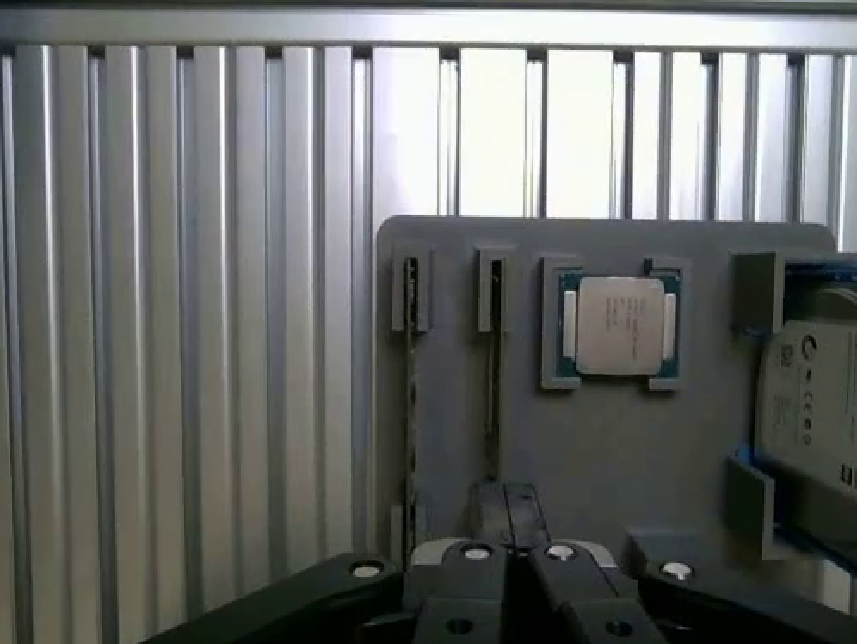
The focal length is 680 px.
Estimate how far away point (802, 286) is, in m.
0.27
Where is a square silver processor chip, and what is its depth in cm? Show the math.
Location: (618, 341)
Endpoints: (618, 376), (622, 278)
Size in the image = sqrt((622 - 618)^2 + (376 - 278)^2) = 98 px
True size: about 4.2 cm
Distance from the camera = focal length * true size / size in the image = 680 * 4.2 / 98 = 29.1 cm
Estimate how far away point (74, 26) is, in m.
0.30
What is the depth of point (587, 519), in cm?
31.0
